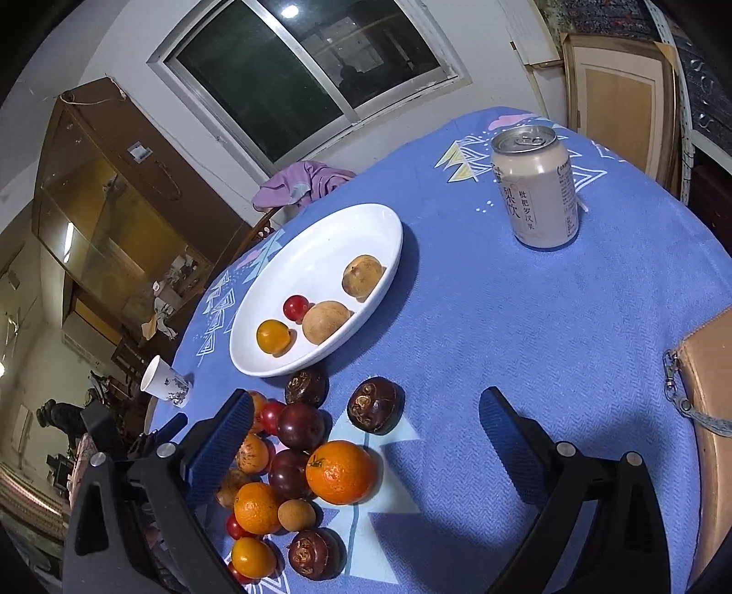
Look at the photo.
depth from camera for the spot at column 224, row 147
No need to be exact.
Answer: 113 centimetres, roughly.
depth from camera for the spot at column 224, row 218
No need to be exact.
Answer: 132 centimetres, roughly.
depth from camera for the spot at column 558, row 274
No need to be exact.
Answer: 18 centimetres, roughly.
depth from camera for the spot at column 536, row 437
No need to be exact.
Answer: 7 centimetres, roughly.
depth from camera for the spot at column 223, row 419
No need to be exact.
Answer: 8 centimetres, roughly.
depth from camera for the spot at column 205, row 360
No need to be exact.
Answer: 45 centimetres, roughly.
